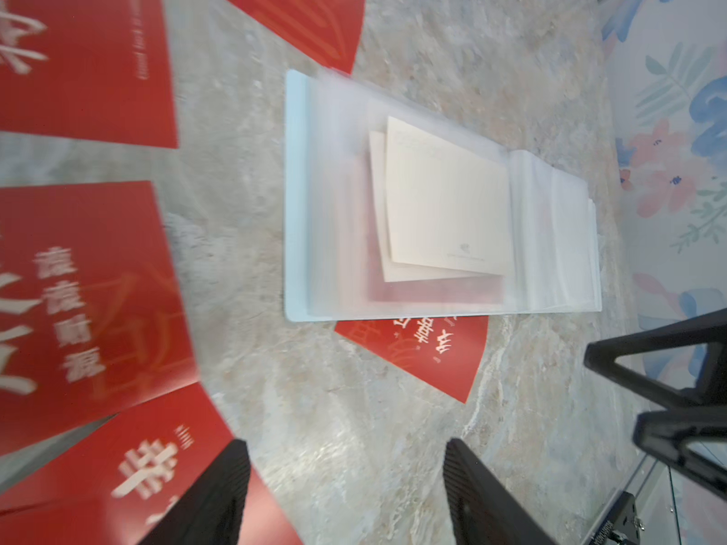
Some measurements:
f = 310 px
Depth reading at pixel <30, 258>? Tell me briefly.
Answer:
Roughly 11.0 cm from the viewpoint.
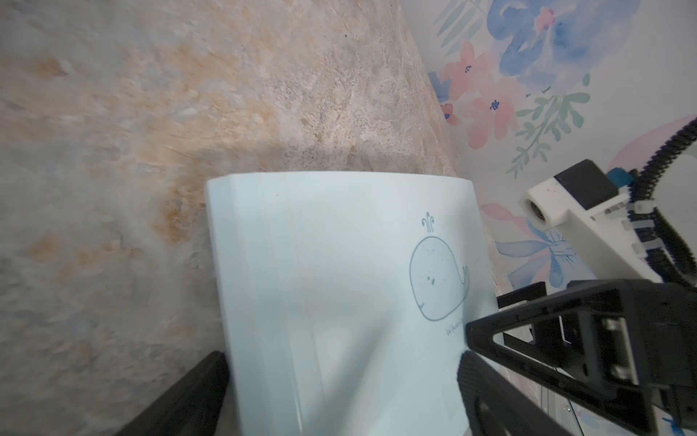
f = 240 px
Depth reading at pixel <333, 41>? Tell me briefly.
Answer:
Roughly 21.0 cm from the viewpoint.
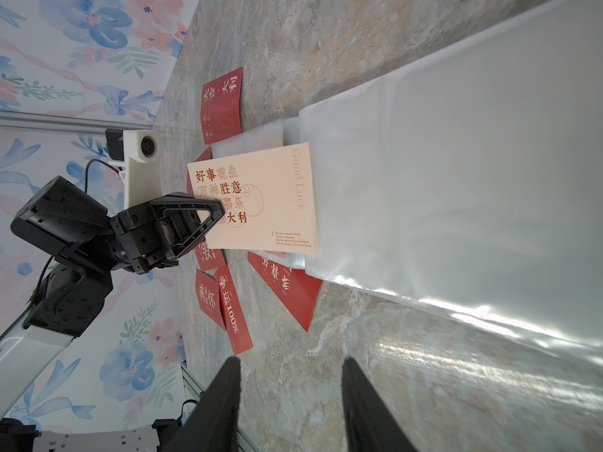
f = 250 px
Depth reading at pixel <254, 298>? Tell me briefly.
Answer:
Roughly 38.3 cm from the viewpoint.
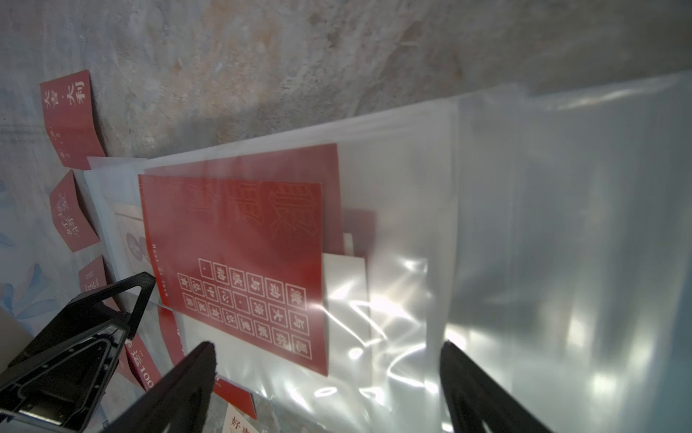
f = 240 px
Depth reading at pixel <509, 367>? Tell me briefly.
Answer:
Roughly 9.9 cm from the viewpoint.
